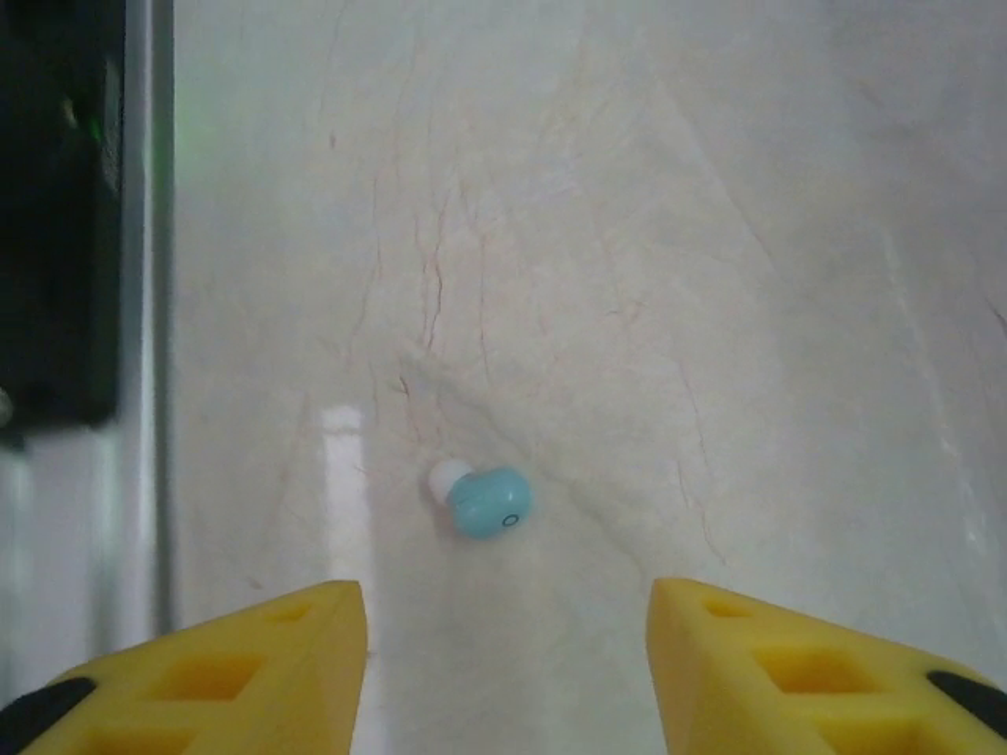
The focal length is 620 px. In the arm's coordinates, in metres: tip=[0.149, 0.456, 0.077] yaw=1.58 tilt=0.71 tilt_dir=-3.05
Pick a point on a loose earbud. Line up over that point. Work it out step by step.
Loose earbud: pixel (490, 500)
Spot straight below the gripper: (524, 581)
Error right in the image ≈ -0.007 m
Error up in the image ≈ 0.020 m
Image right, in the arm's axes = (cos(yaw), sin(yaw)) = (cos(1.58), sin(1.58)) = (-0.009, 1.000)
Image up, in the arm's axes = (-sin(yaw), cos(yaw)) = (-1.000, -0.009)
Move = error right × image right + error up × image up = -0.007 × (-0.009, 1.000) + 0.020 × (-1.000, -0.009) = (-0.020, -0.007) m
Target = tip + move = (0.149, 0.456) + (-0.020, -0.007) = (0.129, 0.449) m
Distance to move = √((-0.020)² + (-0.007)²) = 0.021 m
Lined up already (within 0.02 m)? 0.021 ≥ 0.02, so no
